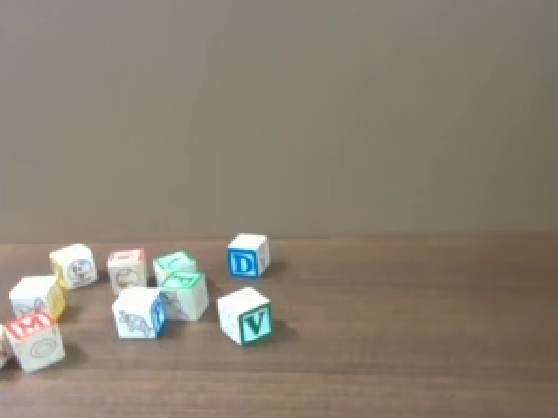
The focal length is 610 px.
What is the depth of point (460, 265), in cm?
55.8
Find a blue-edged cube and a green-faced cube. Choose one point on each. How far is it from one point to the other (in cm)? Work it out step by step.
Blue-edged cube: pixel (249, 260), depth ≈ 54.9 cm
Green-faced cube: pixel (245, 308), depth ≈ 45.2 cm
Offset in the image plane ≈ 3.6 cm
Depth offset = 54.9 − 45.2 = 9.7 cm
Total distance = √(offset in the image plane² + depth offset²) = √(3.6² + 9.7²) = 10.3 cm
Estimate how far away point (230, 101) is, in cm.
58.0
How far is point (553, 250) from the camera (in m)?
0.576
